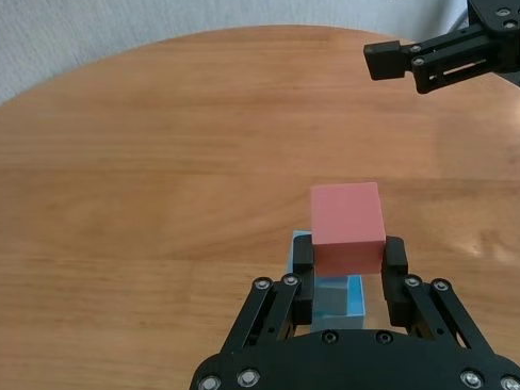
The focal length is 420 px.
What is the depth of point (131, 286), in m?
0.26
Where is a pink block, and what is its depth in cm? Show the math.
Pixel: (350, 237)
Edge pixels: (345, 185), (351, 274)
Size in the image = sqrt((351 - 345)^2 + (274 - 185)^2) = 89 px
Physical size ≈ 4.0 cm
Depth = focal length * physical size / size in the image = 420 * 4.0 / 89 = 18.9 cm
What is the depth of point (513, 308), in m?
0.24
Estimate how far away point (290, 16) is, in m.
0.77
